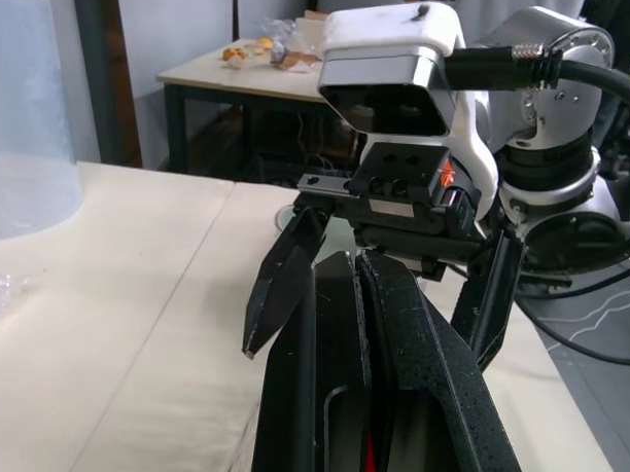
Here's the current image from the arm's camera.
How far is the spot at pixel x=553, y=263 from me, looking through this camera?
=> 29.5 centimeters
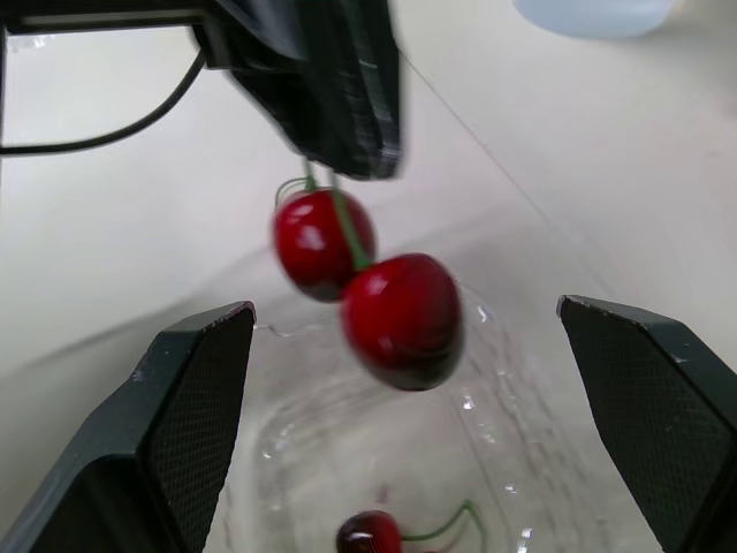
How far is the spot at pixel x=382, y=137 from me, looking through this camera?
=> 7.1 centimeters
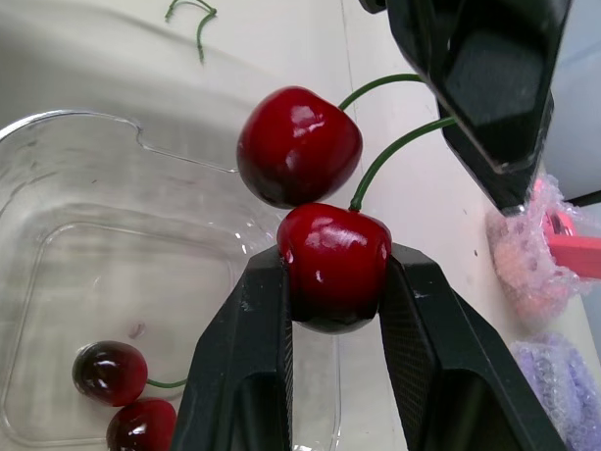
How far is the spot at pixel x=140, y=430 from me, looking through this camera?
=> 17.5 centimeters
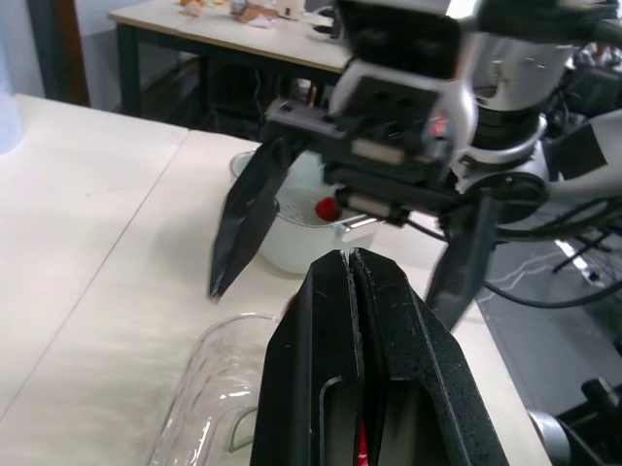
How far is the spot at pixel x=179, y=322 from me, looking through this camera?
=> 31.9 centimeters
